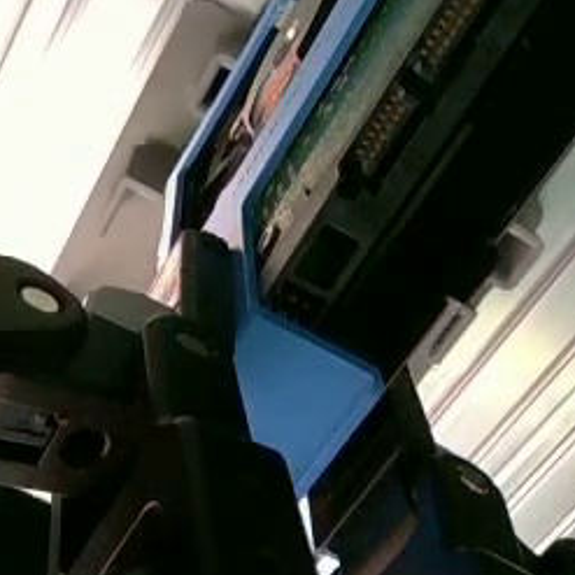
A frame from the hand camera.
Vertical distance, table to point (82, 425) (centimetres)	37
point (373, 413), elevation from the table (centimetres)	34
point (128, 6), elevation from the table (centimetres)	0
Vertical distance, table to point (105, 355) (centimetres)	36
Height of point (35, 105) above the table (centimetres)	0
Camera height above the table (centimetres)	46
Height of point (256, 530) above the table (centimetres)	39
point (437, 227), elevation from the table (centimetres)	33
